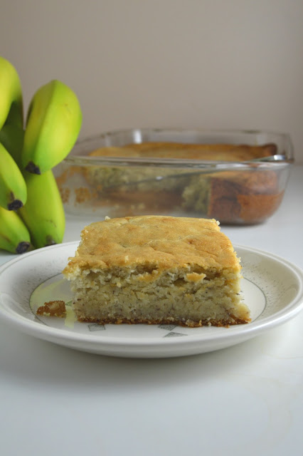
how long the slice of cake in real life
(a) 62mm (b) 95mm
(b) 95mm
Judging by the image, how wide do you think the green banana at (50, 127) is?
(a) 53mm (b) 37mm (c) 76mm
(b) 37mm
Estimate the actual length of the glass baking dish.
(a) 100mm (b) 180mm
(b) 180mm
